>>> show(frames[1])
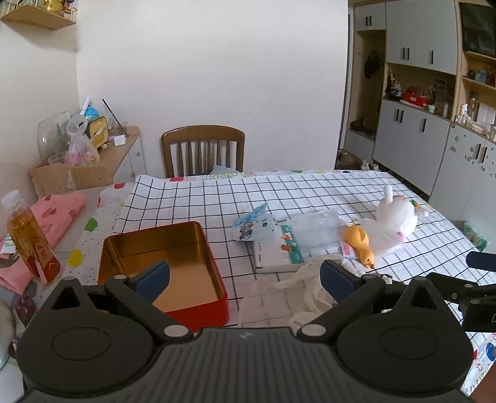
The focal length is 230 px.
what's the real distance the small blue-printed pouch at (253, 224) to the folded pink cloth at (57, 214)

About 518 millimeters, straight-line.

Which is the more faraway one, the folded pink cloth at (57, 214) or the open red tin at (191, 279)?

It's the folded pink cloth.

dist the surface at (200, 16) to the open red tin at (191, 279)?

Approximately 1234 millimeters.

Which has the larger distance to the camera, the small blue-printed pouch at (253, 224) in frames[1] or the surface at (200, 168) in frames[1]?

The surface at (200, 168) in frames[1] is more distant.

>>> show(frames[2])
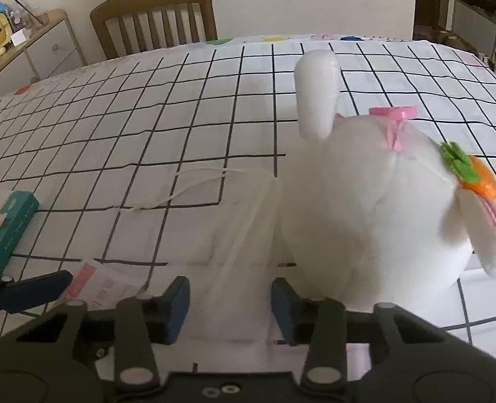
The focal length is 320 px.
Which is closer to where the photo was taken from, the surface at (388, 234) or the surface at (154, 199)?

The surface at (388, 234) is in front.

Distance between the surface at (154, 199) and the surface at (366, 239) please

About 159 millimeters apart.

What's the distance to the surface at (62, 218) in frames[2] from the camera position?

Its depth is about 225 millimeters.

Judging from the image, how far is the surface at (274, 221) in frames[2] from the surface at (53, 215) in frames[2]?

That's roughly 182 millimeters.

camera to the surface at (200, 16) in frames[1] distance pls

I'd estimate 917 millimeters.

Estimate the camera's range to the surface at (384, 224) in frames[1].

Roughly 461 millimeters.

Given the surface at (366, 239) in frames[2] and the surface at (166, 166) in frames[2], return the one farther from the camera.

The more distant is the surface at (166, 166) in frames[2].

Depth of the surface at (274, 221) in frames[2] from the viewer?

201 millimeters.

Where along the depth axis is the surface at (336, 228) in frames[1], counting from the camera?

Somewhere near 483 millimeters.

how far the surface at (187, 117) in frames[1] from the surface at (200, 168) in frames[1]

About 300 millimeters, straight-line.

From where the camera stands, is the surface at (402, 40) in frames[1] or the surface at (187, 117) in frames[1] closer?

The surface at (187, 117) in frames[1] sits closer.

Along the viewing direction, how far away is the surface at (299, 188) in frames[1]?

Its depth is about 654 millimeters.

